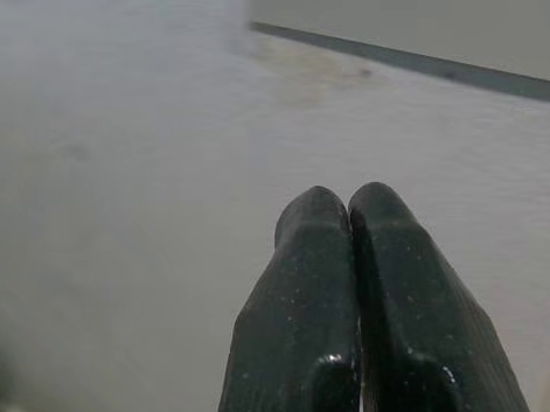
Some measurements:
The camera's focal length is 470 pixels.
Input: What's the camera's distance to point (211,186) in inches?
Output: 17.6 in
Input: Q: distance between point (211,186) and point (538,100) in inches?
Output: 11.1 in
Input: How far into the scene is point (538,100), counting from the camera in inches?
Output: 10.9 in
